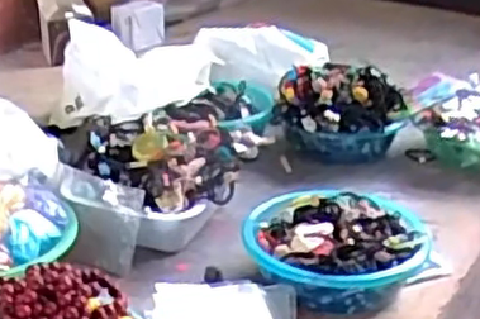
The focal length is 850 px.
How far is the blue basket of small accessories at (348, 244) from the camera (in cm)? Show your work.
Edges: (243, 246), (432, 246)
Real size ≈ 24.1 cm
Apparent size = 432 - 243 = 189 px
Depth = focal length · real size / apparent size = 850 · 24.1 / 189 = 108.4 cm
